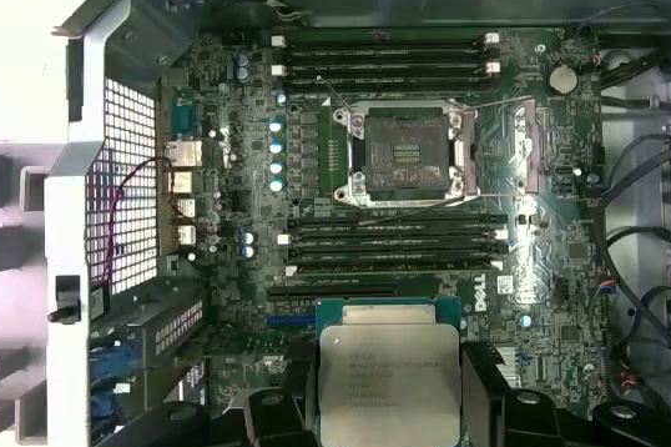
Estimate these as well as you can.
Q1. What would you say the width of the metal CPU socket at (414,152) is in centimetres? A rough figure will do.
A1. ~9 centimeters

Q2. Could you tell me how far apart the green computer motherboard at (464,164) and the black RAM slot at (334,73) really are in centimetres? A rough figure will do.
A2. ~11 centimeters

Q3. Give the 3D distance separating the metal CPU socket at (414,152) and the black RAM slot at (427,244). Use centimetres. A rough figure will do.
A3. ~7 centimeters

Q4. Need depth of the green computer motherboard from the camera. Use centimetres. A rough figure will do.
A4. ~35 centimeters

